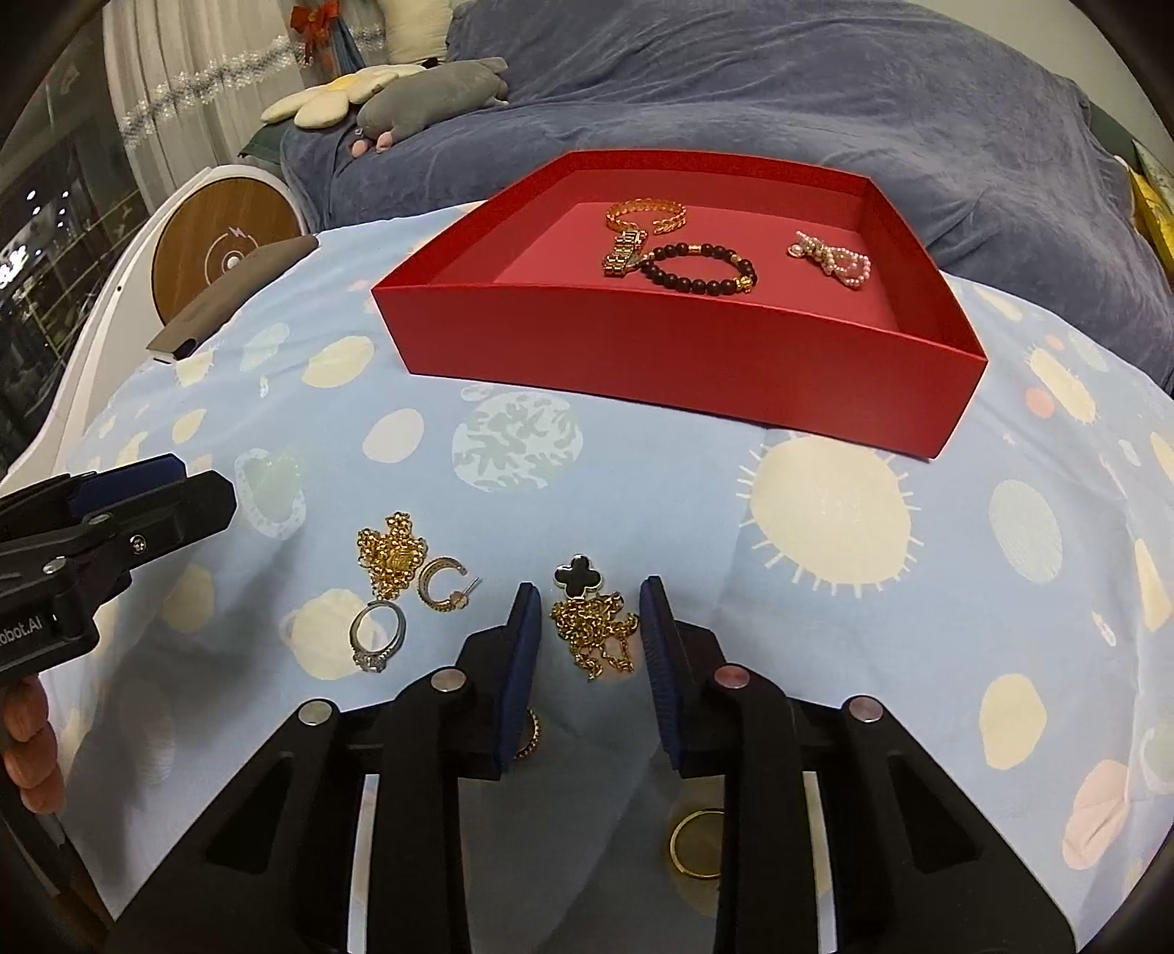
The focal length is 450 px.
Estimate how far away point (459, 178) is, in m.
0.733
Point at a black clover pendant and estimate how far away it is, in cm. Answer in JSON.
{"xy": [593, 621], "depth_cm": 12.3}
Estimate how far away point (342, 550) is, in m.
0.146
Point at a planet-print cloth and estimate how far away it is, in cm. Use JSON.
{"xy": [837, 588], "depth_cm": 11.9}
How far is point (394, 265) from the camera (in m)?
0.298
